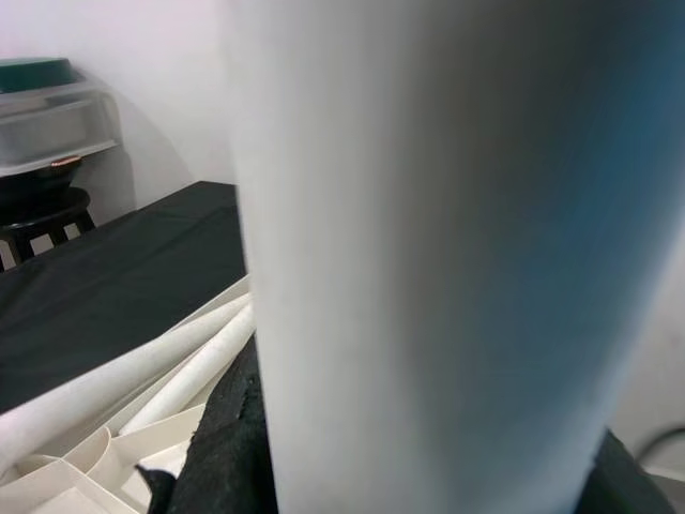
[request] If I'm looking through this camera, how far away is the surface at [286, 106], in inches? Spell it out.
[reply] Two inches.
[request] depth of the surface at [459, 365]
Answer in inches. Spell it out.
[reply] Two inches.
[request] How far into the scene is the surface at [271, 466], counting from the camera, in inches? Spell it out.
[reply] Three inches.
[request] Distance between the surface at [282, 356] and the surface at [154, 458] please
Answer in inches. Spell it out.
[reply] Fifteen inches.
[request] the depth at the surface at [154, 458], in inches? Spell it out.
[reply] Fourteen inches.
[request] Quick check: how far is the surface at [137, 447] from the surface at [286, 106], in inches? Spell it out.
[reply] Sixteen inches.
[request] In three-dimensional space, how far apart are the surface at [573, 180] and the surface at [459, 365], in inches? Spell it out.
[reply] One inch.
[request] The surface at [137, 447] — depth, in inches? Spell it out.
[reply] Fifteen inches.
